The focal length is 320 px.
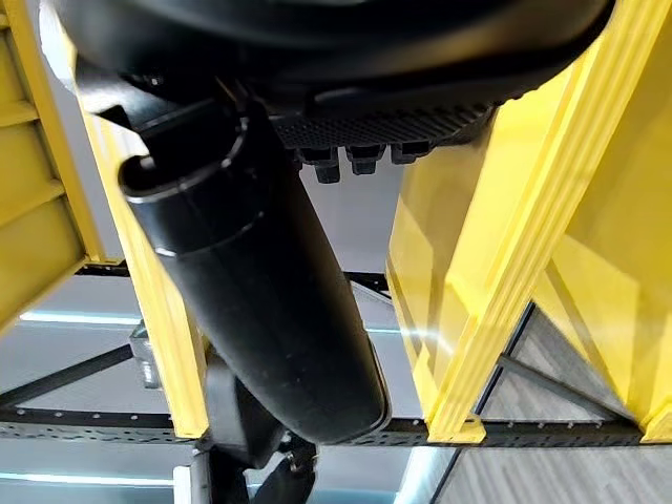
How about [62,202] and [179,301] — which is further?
[62,202]

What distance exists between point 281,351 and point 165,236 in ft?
0.100

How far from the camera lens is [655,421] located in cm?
54.7

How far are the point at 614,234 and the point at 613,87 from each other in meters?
0.525

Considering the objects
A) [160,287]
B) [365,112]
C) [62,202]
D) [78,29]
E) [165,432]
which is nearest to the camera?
[78,29]

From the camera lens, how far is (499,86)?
5.7 centimetres

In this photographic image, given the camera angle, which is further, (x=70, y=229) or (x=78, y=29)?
(x=70, y=229)

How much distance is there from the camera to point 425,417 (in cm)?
54.5

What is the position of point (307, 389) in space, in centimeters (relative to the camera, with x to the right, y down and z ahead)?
(-0.6, 2.8, 7.0)

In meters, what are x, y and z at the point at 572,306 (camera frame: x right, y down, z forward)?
(0.548, 0.100, 0.724)

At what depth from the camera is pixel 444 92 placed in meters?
0.057

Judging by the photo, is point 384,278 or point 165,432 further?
point 384,278

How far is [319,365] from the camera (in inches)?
2.66

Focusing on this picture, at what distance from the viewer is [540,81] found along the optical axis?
2.25 inches

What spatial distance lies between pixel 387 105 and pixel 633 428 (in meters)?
0.814

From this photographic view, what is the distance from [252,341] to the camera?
0.204 feet

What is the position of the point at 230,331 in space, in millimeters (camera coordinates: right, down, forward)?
(-20, 13, 61)

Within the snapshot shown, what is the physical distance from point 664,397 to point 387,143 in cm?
77.7

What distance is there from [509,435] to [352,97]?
676 millimetres

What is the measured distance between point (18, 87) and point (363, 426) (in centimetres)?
84.3

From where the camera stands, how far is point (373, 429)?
0.270 ft

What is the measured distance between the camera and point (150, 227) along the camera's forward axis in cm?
5.1

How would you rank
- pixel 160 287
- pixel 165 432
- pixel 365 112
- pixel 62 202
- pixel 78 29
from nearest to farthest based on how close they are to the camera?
pixel 78 29, pixel 365 112, pixel 160 287, pixel 165 432, pixel 62 202
